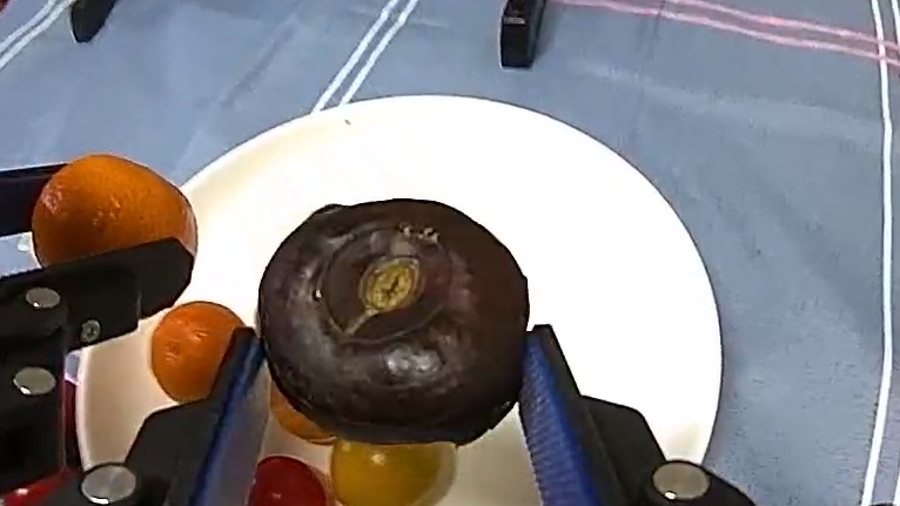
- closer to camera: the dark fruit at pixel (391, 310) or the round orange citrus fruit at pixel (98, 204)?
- the dark fruit
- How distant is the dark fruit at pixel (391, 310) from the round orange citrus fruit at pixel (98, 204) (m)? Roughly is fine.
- 0.09 m
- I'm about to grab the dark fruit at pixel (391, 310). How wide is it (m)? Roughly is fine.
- 0.04 m
